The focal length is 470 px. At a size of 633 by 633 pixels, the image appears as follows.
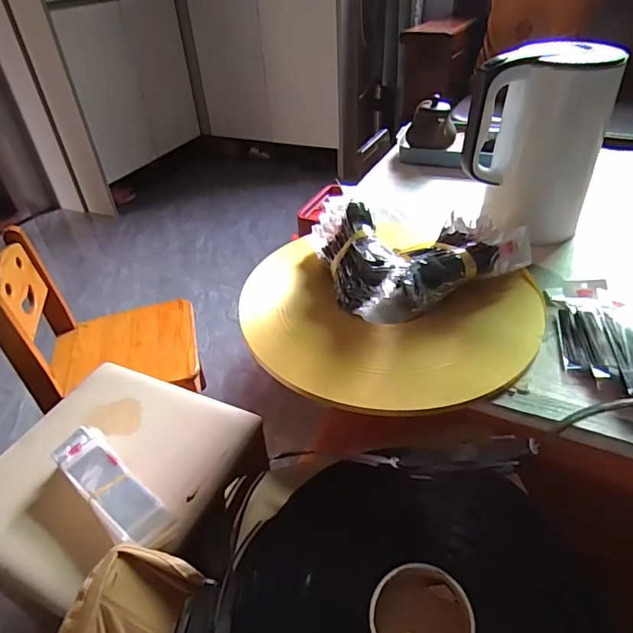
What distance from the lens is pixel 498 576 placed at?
14.87 inches

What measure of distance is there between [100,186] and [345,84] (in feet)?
3.928

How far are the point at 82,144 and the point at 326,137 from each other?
1074 millimetres

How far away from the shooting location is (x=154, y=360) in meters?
0.974

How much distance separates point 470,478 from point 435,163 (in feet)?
2.452

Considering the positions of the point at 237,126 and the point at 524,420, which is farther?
the point at 237,126

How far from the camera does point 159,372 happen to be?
0.941m

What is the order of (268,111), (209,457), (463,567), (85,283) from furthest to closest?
1. (268,111)
2. (85,283)
3. (209,457)
4. (463,567)

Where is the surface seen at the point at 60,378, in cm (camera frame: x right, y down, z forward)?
(-50.7, 12.2, 93.2)

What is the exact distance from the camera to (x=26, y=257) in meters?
0.940

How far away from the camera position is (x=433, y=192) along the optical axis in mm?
879

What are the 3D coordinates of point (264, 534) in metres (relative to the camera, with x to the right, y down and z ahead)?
(-0.047, 0.195, 0.421)

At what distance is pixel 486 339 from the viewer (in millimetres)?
541

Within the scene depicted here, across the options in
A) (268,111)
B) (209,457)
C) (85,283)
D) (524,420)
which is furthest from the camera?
(268,111)

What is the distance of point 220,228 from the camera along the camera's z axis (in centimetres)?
201.4

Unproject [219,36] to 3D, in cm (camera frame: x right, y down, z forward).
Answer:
(-46.1, -132.5, 222.1)

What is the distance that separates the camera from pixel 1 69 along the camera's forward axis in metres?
1.967

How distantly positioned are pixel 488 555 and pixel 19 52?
7.879 ft

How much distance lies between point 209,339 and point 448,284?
3.304 ft

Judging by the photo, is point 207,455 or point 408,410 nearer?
point 408,410

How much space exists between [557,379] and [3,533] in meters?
0.696

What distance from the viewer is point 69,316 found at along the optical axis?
3.492ft

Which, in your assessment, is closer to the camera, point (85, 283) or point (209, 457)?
point (209, 457)
